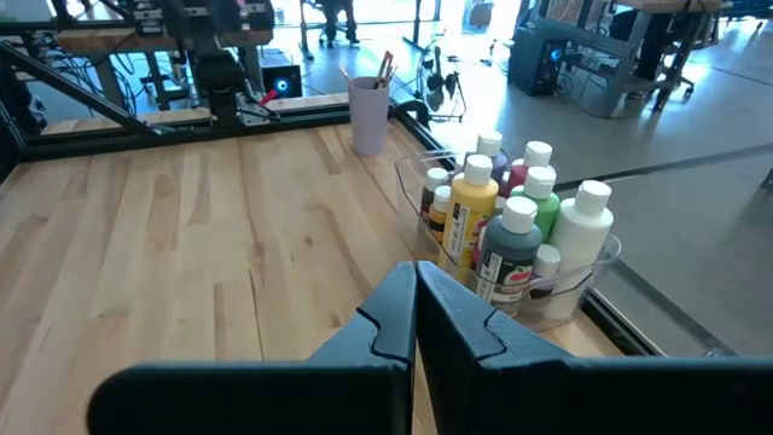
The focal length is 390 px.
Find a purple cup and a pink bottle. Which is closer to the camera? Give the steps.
Purple cup: pixel (368, 100), depth ≈ 68.4 cm
Pink bottle: pixel (538, 152), depth ≈ 42.1 cm
Compare the depths: 42.1 < 68.4
Answer: pink bottle
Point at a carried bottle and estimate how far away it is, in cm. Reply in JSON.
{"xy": [535, 189], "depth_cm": 37.6}
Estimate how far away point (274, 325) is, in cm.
42.7
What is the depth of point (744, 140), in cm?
277.1
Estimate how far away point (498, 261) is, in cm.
35.0
